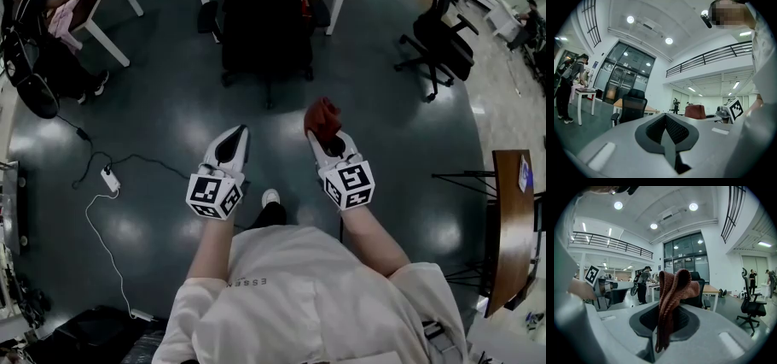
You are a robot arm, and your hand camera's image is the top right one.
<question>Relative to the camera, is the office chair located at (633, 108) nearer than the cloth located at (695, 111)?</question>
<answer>No</answer>
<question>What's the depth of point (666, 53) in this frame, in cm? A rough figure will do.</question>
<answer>About 437 cm</answer>
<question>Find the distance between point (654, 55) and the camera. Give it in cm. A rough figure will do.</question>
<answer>About 411 cm</answer>
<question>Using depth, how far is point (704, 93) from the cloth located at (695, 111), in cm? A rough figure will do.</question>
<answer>About 661 cm</answer>
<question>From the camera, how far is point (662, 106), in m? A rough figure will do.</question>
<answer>About 4.12 m</answer>
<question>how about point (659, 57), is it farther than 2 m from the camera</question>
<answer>Yes</answer>
